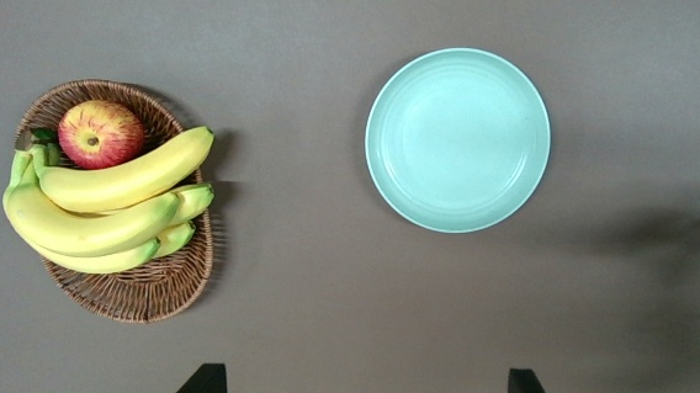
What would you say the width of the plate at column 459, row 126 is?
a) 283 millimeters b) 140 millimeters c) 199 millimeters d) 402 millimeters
c
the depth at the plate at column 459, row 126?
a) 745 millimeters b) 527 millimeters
b
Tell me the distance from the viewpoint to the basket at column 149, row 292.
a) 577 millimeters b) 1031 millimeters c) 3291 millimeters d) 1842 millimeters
a
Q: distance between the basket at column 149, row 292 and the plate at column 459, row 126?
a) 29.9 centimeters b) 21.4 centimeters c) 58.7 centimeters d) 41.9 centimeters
d
